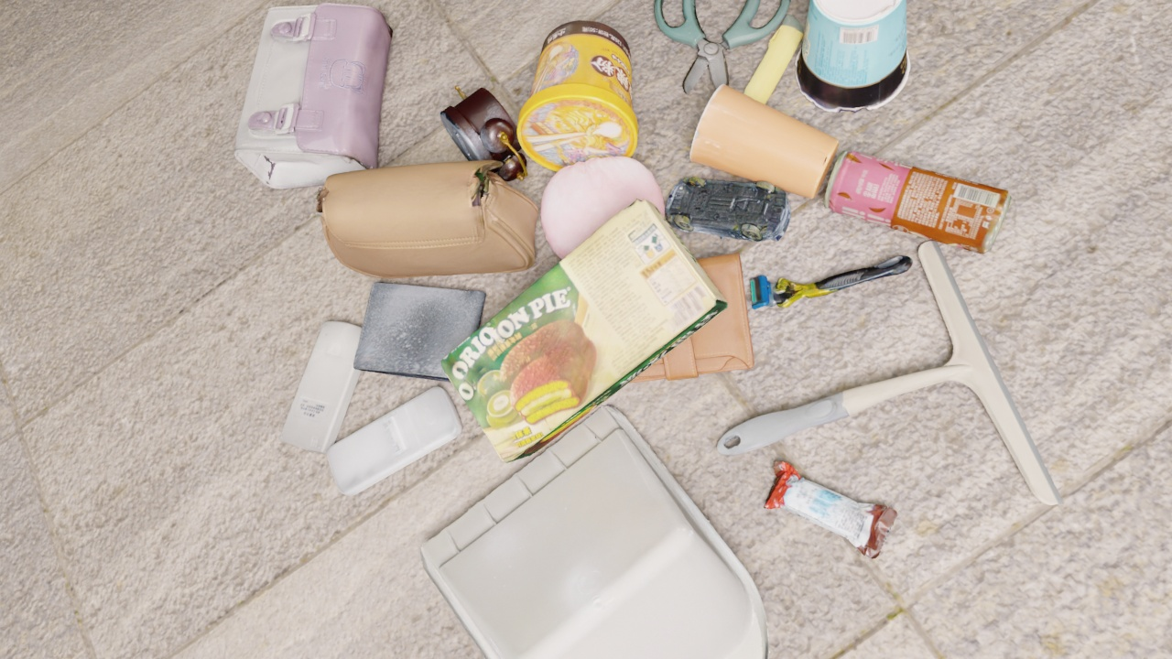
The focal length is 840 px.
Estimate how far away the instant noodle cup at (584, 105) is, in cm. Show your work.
Edges: (574, 20), (574, 163)
Physical size parallel to the image plane ≈ 14.3 cm
Size in pixels = 163 - 20 = 143 px
Distance = focal length · physical size / size in pixels = 840 · 14.3 / 143 = 84.0 cm
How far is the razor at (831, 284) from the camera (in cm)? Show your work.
Edges: (749, 290), (909, 268)
Physical size parallel to the image plane ≈ 14.6 cm
Size in pixels = √((909 - 749)² + (290 - 268)²) = 162 px
Distance = focal length · physical size / size in pixels = 840 · 14.6 / 162 = 75.7 cm
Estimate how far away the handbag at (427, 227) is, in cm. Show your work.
Edges: (322, 227), (538, 213)
Physical size parallel to the image plane ≈ 21.0 cm
Size in pixels = √((538 - 322)² + (227 - 213)²) = 216 px
Distance = focal length · physical size / size in pixels = 840 · 21.0 / 216 = 81.7 cm
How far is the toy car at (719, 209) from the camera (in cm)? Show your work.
Edges: (665, 204), (790, 215)
Physical size parallel to the image plane ≈ 12.0 cm
Size in pixels = √((790 - 665)² + (215 - 204)²) = 125 px
Distance = focal length · physical size / size in pixels = 840 · 12.0 / 125 = 80.6 cm
